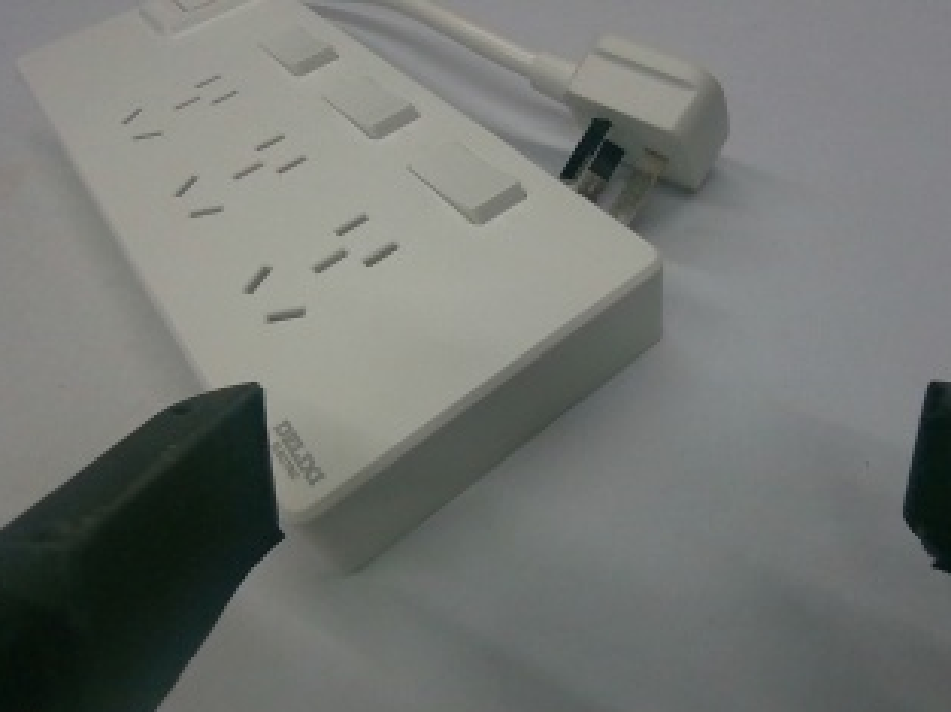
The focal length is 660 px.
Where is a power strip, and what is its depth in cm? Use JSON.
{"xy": [383, 274], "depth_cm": 13.6}
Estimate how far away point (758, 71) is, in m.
0.205
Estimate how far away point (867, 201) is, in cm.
16.6
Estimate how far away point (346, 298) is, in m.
0.133
